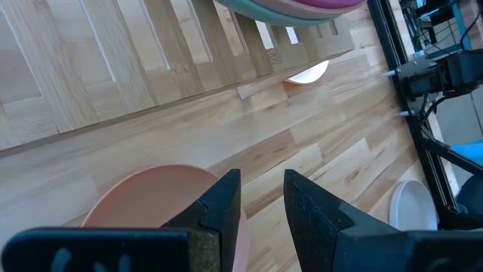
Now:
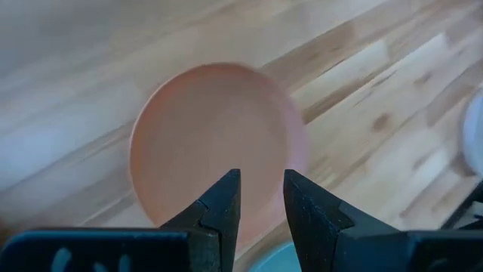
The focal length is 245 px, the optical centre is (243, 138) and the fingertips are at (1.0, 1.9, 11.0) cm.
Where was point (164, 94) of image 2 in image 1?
[121, 189]
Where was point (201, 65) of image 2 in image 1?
[157, 166]
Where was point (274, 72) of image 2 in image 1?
[221, 171]
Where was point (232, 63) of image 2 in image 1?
[183, 165]
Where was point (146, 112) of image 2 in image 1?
[102, 203]
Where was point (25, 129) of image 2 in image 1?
out of view
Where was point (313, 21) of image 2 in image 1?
[258, 129]
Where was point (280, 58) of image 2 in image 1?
[226, 159]
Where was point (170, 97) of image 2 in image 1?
[124, 194]
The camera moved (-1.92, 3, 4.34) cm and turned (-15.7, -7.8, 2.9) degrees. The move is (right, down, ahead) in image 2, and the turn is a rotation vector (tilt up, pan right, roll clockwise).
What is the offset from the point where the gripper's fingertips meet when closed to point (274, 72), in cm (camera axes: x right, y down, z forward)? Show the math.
In image 1: (221, 171)
Lens distortion: small
Without the rotation = (221, 171) rotated by (15.7, 7.8, -2.9) degrees = (255, 104)
Disparity in y = 104 - 72 = 32 px
Pixels from centre = 104 - 138 = -34 px
Depth = (focal length · move down - pixels from centre · move ahead) / disparity = (245 · 3 - (-34) · 4.34) / 32 = (735 - (-147.56)) / 32 = 882.56 / 32 = 27.6 cm
Right of the camera = (x - centre x) · depth / focal length = (274 - 243) · 27.6 / 245 = 3.5 cm
Down from the camera = (y - centre y) · depth / focal length = (72 - 138) · 27.6 / 245 = -7.4 cm
From the fingertips = (right, down, depth) - fingertips = (3.5, -7.4, 27.6) - (1.0, 1.9, 11.0) = (2.5, -9.3, 16.6) cm
Between the fingers? no
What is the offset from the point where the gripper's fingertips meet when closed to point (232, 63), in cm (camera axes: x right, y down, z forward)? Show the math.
In image 1: (183, 165)
Lens distortion: small
Without the rotation = (183, 165) rotated by (15.7, 7.8, -2.9) degrees = (217, 100)
Disparity in y = 100 - 63 = 37 px
Pixels from centre = 100 - 138 = -38 px
Depth = (focal length · move down - pixels from centre · move ahead) / disparity = (245 · 3 - (-38) · 4.34) / 37 = (735 - (-164.92)) / 37 = 899.92 / 37 = 24.3 cm
Right of the camera = (x - centre x) · depth / focal length = (232 - 243) · 24.3 / 245 = -1.1 cm
Down from the camera = (y - centre y) · depth / focal length = (63 - 138) · 24.3 / 245 = -7.4 cm
From the fingertips = (right, down, depth) - fingertips = (-1.1, -7.4, 24.3) - (1.0, 1.9, 11.0) = (-2.1, -9.3, 13.3) cm
Between the fingers? no
